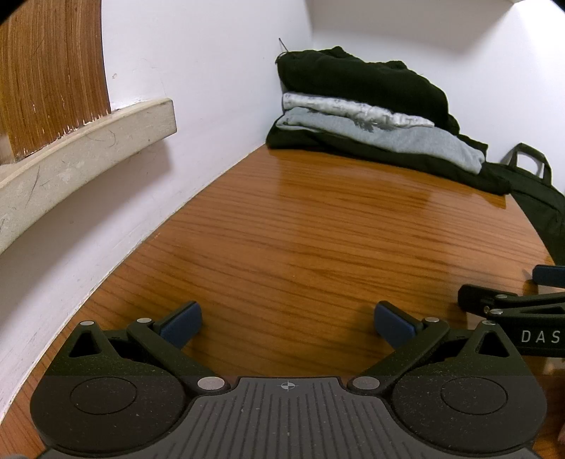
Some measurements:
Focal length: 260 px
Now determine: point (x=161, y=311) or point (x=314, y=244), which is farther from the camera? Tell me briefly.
Measured from the camera, the farther of point (x=161, y=311) and point (x=314, y=244) is point (x=314, y=244).

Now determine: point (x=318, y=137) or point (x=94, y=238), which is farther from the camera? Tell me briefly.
Measured from the camera, the farther of point (x=318, y=137) and point (x=94, y=238) is point (x=318, y=137).

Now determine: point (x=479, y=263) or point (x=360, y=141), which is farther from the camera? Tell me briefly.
Measured from the camera, the farther of point (x=479, y=263) and point (x=360, y=141) is point (x=360, y=141).

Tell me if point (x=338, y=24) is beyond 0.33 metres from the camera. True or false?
true

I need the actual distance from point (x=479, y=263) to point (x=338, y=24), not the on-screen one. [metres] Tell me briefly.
Measured in 3D, the distance from point (x=479, y=263) to point (x=338, y=24) is 0.636 metres.

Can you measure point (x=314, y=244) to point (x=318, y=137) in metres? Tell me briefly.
Taking depth into account, point (x=314, y=244) and point (x=318, y=137) are 0.212 metres apart.

